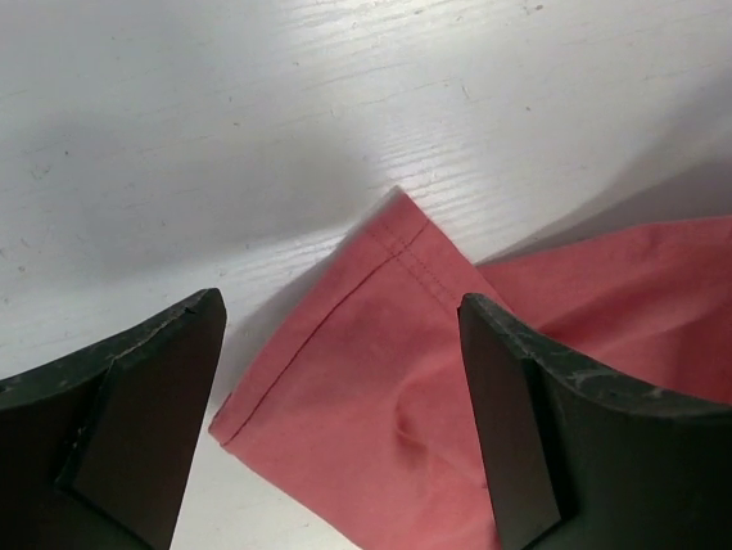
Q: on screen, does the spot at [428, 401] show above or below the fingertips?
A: below
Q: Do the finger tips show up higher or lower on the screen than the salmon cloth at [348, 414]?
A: higher
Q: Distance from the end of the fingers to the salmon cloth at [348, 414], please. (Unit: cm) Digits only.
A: 7.6
